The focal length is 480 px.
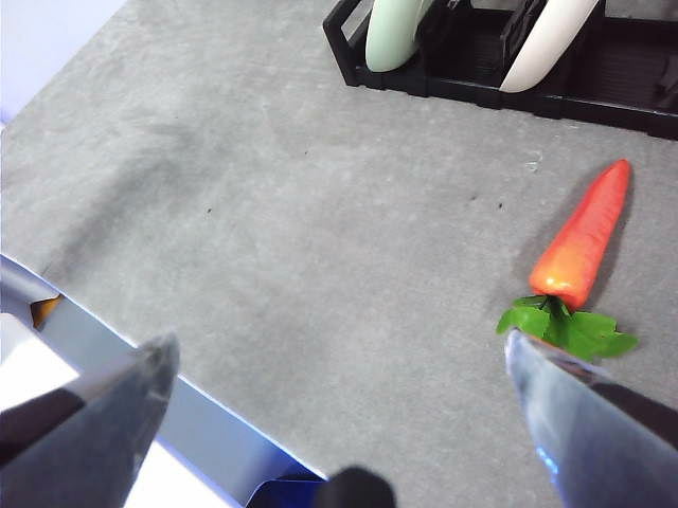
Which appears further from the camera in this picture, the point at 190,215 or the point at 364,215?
the point at 190,215

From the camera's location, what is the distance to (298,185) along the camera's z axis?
1.606 feet

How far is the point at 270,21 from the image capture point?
65.7 cm

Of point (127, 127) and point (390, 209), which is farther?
point (127, 127)

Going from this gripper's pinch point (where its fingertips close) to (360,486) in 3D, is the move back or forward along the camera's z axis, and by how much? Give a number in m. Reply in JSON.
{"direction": "back", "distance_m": 0.046}

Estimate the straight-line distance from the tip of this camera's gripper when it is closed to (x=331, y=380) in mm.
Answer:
255

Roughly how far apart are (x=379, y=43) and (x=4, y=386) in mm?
517

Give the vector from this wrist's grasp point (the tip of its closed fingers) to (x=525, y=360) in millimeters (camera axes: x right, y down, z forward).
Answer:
(46, 2, -11)

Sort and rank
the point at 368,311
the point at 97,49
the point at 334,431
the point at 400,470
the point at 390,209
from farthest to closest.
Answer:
the point at 97,49 > the point at 390,209 > the point at 368,311 > the point at 334,431 > the point at 400,470

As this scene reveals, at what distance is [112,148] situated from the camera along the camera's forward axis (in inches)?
24.68

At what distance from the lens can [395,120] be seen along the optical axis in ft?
1.61

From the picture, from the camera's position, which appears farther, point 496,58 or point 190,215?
point 190,215

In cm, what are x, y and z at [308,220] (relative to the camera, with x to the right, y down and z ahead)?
(-3.8, -3.1, 46.2)

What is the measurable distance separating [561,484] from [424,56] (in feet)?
1.42

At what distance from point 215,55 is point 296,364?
1.545 feet

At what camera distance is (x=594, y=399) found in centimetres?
9.7

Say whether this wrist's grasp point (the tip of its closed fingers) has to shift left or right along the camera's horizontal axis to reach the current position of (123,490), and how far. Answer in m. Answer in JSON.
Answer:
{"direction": "left", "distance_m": 0.048}

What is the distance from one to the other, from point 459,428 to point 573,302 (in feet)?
0.38

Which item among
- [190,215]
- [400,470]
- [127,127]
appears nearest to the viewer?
[400,470]

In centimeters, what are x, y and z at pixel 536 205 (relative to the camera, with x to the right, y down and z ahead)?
(15.5, -3.8, 39.3)

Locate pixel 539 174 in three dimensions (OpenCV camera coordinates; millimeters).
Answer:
(163, -67, 407)

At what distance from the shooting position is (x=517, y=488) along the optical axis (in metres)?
0.30

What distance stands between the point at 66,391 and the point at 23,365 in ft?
1.70

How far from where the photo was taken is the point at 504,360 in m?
0.34

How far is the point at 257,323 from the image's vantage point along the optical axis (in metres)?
0.42

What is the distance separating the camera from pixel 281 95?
0.57 metres

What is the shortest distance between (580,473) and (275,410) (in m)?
0.31
